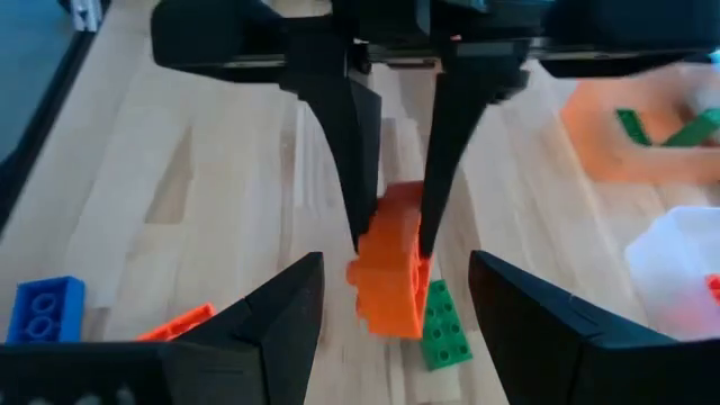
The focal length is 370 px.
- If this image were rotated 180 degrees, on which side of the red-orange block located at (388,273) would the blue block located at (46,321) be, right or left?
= right
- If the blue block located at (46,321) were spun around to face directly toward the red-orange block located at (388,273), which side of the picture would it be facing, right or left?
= right
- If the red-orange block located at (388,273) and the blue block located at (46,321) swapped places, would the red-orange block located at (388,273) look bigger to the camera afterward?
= no
